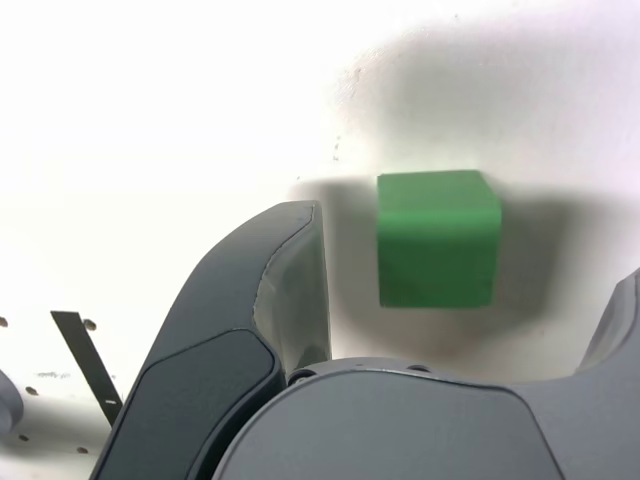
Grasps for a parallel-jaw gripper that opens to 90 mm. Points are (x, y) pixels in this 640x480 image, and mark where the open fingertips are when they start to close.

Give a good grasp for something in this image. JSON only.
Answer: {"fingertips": [[351, 226], [509, 222]]}

